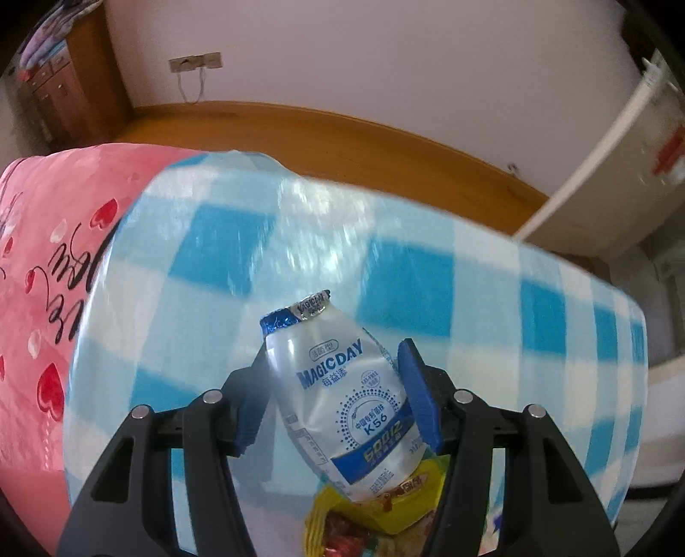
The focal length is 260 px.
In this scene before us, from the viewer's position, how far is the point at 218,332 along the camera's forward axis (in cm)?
12.5

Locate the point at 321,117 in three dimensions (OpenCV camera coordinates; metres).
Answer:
(-0.081, -0.755, 1.054)

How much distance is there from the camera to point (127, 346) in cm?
11.4

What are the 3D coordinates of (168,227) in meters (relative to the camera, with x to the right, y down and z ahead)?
(-0.112, -0.034, 0.144)

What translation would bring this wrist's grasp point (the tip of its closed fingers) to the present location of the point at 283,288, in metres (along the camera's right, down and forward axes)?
(-0.029, -0.030, 0.008)

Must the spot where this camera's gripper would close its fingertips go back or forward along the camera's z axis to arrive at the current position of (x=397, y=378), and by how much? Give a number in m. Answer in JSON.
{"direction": "back", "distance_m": 0.035}

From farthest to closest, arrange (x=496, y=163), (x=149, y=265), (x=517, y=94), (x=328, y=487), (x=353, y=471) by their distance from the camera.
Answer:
(x=496, y=163), (x=517, y=94), (x=149, y=265), (x=328, y=487), (x=353, y=471)

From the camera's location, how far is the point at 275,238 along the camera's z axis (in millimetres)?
149

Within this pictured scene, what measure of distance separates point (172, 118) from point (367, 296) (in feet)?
5.428

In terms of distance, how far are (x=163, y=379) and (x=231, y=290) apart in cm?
6.4

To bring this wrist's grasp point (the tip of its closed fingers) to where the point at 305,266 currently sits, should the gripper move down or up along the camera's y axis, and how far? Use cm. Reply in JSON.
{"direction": "up", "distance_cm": 4.2}

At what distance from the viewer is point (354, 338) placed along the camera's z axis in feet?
0.329

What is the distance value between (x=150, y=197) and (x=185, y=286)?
8.5cm

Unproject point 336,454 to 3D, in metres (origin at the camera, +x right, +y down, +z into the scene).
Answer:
(-0.001, 0.060, 0.076)

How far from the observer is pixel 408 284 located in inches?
5.75

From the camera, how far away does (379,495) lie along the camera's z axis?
70mm

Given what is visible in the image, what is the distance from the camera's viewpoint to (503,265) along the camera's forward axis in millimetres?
159

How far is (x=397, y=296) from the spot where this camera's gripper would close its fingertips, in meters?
0.043

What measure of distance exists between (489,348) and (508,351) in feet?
0.054

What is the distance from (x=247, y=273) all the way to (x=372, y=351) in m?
0.082

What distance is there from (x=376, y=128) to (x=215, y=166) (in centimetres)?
109.5

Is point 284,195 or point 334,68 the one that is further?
point 334,68

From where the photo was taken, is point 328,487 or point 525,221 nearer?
point 328,487

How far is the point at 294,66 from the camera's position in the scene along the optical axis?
0.846 metres

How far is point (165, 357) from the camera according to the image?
116mm

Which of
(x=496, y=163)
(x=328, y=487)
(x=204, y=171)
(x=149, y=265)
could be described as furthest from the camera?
(x=496, y=163)

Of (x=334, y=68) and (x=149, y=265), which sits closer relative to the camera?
(x=149, y=265)
